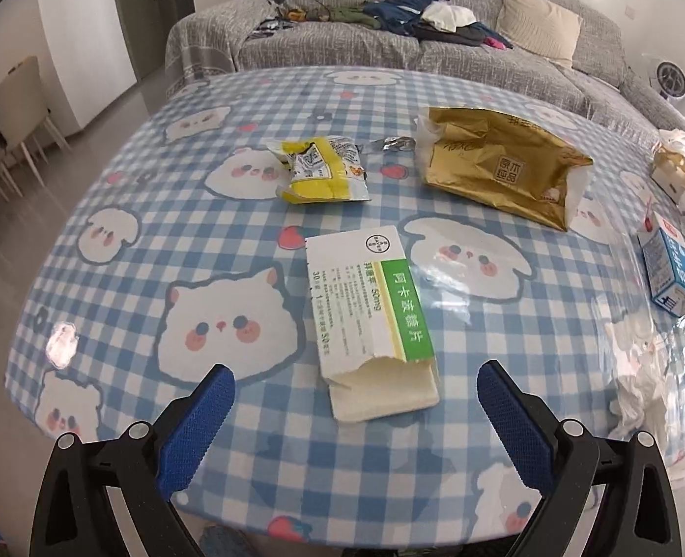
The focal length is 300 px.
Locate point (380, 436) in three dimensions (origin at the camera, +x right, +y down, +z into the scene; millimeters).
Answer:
(20, 86, 149)

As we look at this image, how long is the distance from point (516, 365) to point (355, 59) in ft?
3.26

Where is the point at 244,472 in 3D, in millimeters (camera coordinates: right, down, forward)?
(-56, 107, 137)

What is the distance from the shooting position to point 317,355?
0.17 m

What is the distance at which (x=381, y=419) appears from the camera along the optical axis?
0.15 m

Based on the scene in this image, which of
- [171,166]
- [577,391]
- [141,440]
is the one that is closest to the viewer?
[141,440]

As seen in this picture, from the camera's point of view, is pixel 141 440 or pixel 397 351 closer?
pixel 141 440

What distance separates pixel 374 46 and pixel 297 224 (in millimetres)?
879

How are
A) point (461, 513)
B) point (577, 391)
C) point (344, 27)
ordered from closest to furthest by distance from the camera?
point (461, 513) → point (577, 391) → point (344, 27)

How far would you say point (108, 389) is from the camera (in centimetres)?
15.7

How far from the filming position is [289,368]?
0.17 m

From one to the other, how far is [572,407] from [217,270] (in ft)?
0.89

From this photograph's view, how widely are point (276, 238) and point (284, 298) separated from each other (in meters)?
0.05

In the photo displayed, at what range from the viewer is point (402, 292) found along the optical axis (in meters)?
0.17

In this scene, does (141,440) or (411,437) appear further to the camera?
(411,437)

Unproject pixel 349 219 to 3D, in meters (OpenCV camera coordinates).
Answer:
(0.005, -0.045, 0.232)

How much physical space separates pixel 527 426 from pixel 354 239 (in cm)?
14.8

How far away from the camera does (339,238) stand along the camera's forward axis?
0.19 meters

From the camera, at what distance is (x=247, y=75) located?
17.12 inches

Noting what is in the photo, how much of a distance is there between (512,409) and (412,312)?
9.0cm

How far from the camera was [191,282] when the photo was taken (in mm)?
204

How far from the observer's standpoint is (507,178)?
9.16 inches

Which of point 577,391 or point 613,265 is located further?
point 613,265
